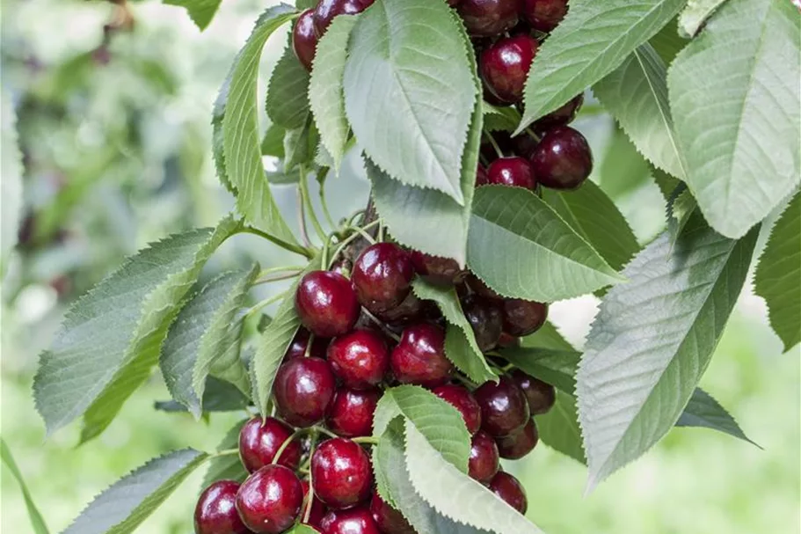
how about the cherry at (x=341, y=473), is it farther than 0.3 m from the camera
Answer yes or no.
Yes.

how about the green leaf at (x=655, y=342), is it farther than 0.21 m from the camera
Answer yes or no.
Yes.

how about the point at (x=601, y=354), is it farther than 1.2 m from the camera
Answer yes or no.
No.

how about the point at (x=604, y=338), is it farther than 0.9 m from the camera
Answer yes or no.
No.

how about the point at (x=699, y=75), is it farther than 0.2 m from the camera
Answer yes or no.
Yes.

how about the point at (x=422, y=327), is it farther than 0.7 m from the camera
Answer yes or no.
No.

